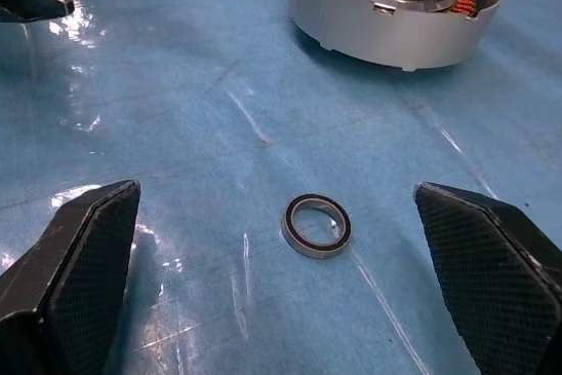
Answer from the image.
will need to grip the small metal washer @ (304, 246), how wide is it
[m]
0.020 meters
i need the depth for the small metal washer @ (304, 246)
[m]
0.115 meters
